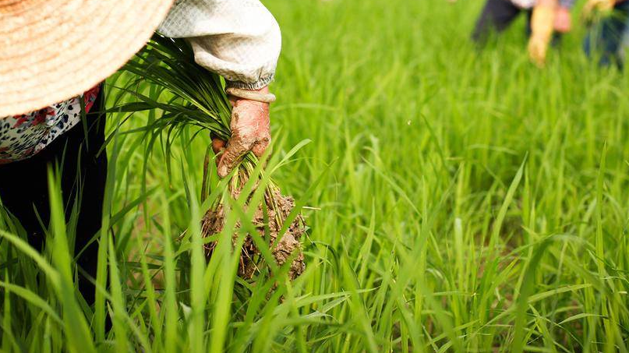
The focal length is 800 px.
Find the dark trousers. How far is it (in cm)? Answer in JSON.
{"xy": [499, 17], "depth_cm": 302.2}
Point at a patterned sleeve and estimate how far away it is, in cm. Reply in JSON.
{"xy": [221, 12], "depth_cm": 114.5}
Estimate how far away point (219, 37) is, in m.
1.167
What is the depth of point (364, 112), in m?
2.059
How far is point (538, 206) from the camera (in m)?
1.646
